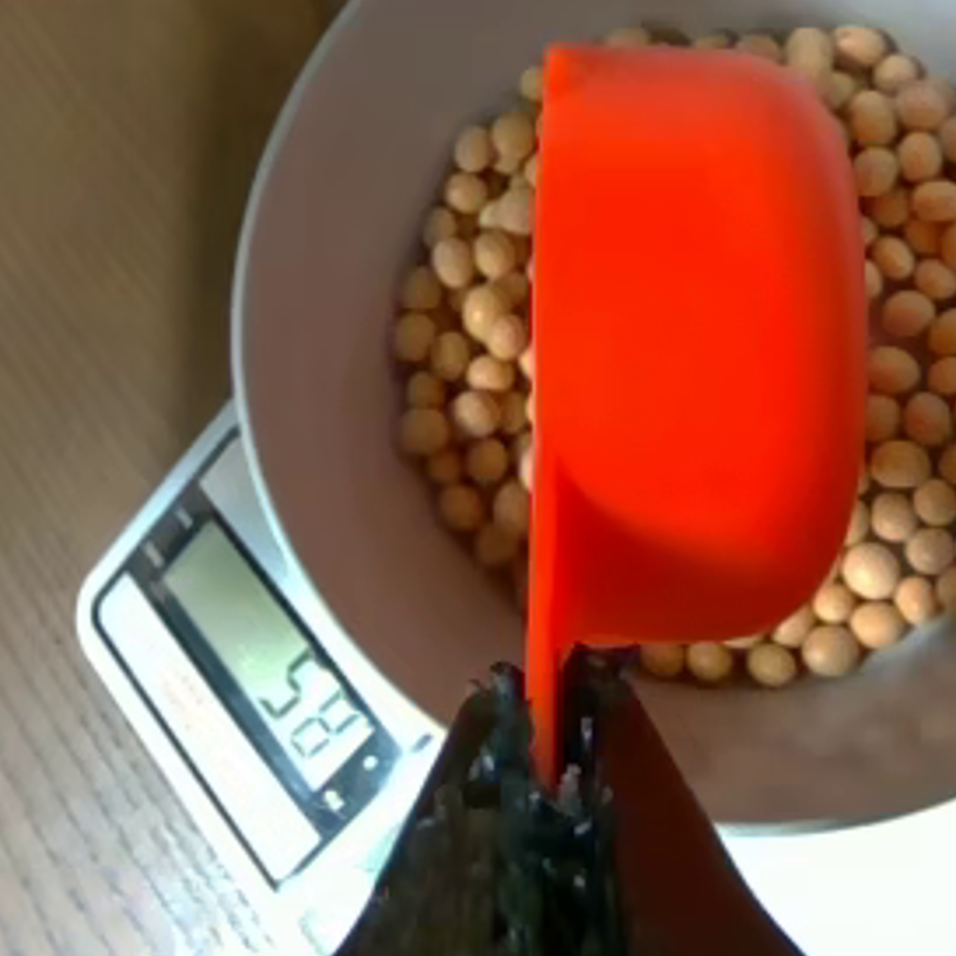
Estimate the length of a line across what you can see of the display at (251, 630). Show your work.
Actual span ≈ 5.0 cm
Edge pixels: (190, 544), (344, 761)
Span in the image = √((344 − 190)² + (761 − 544)²) = 266 px
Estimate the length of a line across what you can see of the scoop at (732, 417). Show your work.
Actual span ≈ 2.7 cm
Edge pixels: (538, 414), (864, 420)
Span in the image = √((864 − 538)² + (420 − 414)²) = 326 px
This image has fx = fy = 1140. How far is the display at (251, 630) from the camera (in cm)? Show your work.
Depth = focal length × actual span ÷ span in the image = 1140 × 5.0 ÷ 266 = 21.4 cm
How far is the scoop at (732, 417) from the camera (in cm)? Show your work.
Depth = focal length × actual span ÷ span in the image = 1140 × 2.7 ÷ 326 = 9.4 cm
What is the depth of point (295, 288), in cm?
15.0
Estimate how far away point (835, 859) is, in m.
0.169
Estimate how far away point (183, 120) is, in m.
0.257
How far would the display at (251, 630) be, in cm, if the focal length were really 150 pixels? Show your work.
Depth = focal length × actual span ÷ span in the image = 150 × 5.0 ÷ 266 = 2.8 cm
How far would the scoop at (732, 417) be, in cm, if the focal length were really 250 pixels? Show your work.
Depth = focal length × actual span ÷ span in the image = 250 × 2.7 ÷ 326 = 2.1 cm
